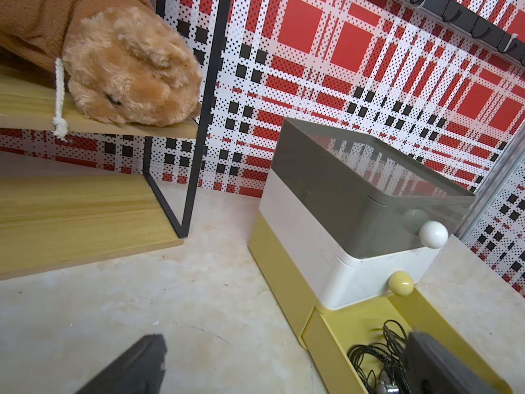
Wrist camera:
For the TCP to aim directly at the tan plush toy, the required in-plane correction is 17.6 cm to the left and 11.9 cm up.
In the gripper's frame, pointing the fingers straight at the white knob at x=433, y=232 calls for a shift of 15.9 cm to the right and 6.7 cm down.
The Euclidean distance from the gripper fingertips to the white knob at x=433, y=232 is 24.3 cm.
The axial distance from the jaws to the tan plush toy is 20.3 cm.
